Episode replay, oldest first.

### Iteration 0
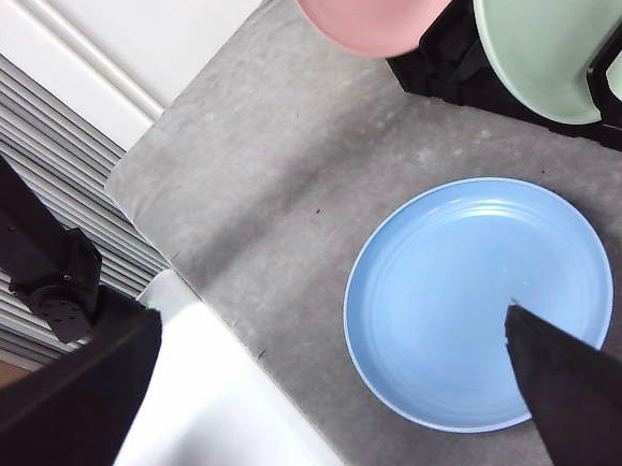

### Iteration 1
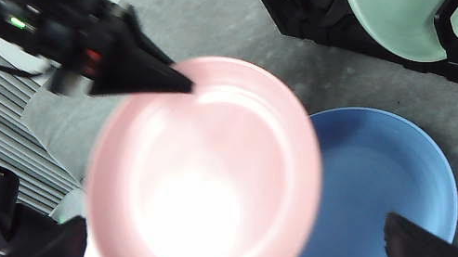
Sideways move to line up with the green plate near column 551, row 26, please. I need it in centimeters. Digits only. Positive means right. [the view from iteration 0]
+16.5

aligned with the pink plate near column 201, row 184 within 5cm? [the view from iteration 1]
No.

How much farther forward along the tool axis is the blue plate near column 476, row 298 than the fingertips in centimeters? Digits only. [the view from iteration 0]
21.6

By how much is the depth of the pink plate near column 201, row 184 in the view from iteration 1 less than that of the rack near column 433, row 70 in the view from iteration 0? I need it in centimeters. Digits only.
15.8

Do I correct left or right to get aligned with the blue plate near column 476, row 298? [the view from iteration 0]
right

